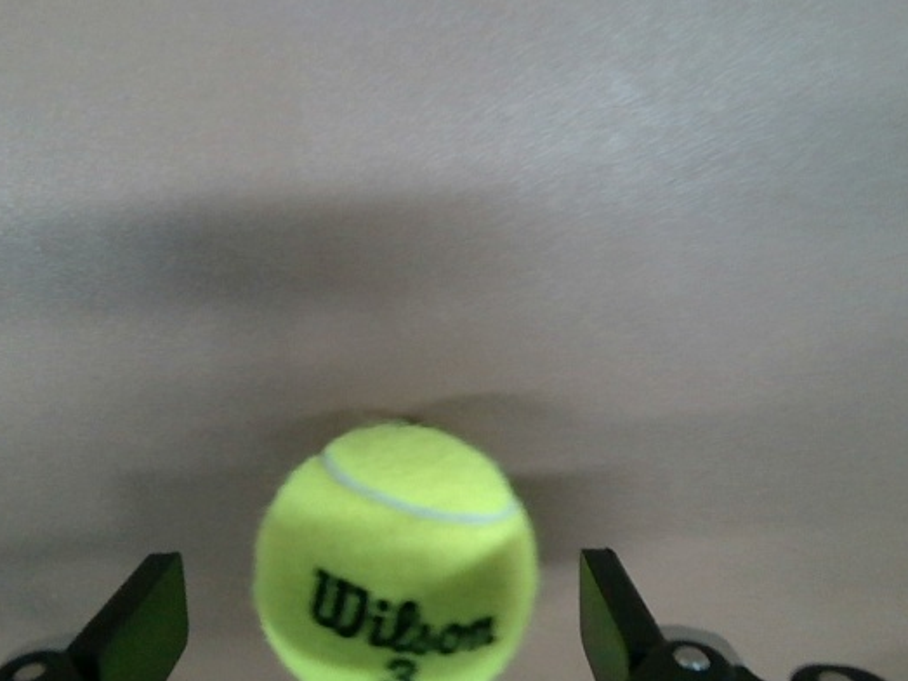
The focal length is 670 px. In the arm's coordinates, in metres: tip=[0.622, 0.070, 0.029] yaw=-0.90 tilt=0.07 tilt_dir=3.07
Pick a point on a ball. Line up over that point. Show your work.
Ball: pixel (398, 572)
Spot straight below the gripper: (383, 567)
Offset right in the image ≈ 0.006 m
Offset up in the image ≈ 0.012 m
Image right, in the arm's axes = (cos(yaw), sin(yaw)) = (cos(-0.90), sin(-0.90)) = (0.622, -0.783)
Image up, in the arm's axes = (-sin(yaw), cos(yaw)) = (0.783, 0.622)
Move = offset right * image right + offset up * image up = 0.006 * (0.622, -0.783) + 0.012 * (0.783, 0.622) = (0.013, 0.003) m
Goal = tip + move = (0.622, 0.070) + (0.013, 0.003) = (0.635, 0.073) m
Length of the move = sqrt(0.013^2 + 0.003^2) = 0.013 m
Lined up before moving (within 0.02 m)? 0.013 < 0.02, so yes
